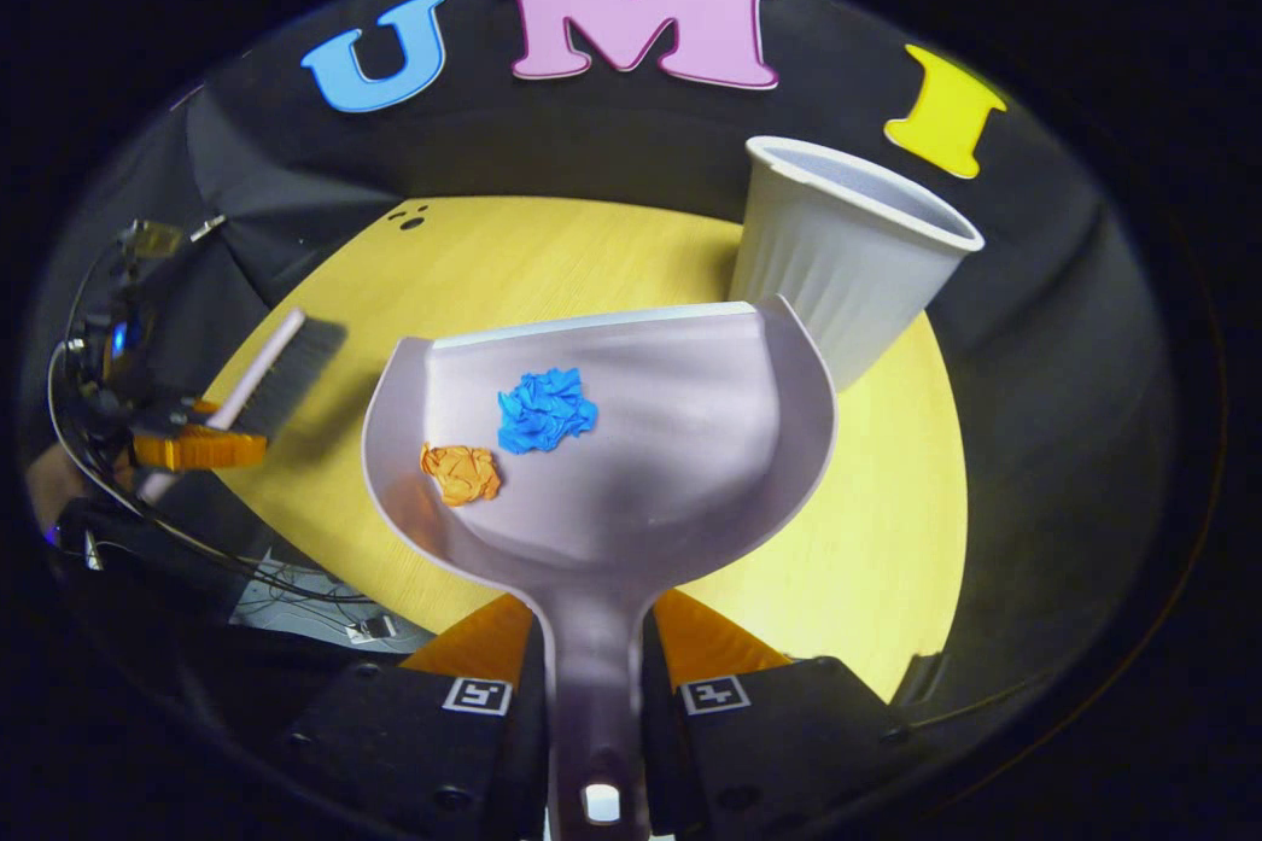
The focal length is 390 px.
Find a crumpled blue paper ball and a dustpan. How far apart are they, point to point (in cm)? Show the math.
Crumpled blue paper ball: pixel (547, 408), depth: about 17.9 cm
Dustpan: pixel (662, 454), depth: about 16.8 cm
Offset in the image plane: about 5.7 cm
Depth offset = 17.9 - 16.8 = 1.1 cm
Total distance = sqrt(offset in the image plane^2 + depth offset^2) = sqrt(5.7^2 + 1.1^2) = 5.8 cm
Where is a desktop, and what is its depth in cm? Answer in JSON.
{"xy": [904, 538], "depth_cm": 26.2}
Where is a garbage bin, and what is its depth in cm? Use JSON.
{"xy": [842, 256], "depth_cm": 18.8}
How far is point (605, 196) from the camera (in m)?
0.50
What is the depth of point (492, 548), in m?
0.15
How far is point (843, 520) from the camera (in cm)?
28.4
